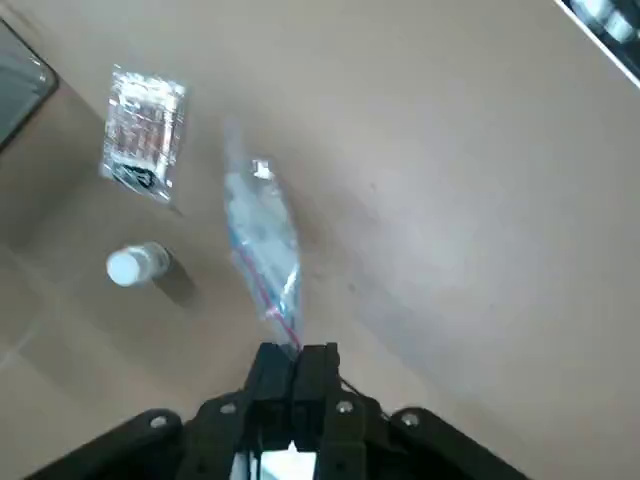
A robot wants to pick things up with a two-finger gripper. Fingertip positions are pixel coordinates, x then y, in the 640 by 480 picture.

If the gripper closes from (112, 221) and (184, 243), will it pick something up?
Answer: No

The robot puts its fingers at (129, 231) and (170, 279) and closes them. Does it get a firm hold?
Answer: Yes

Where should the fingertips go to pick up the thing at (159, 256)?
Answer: [[131, 236], [150, 290]]

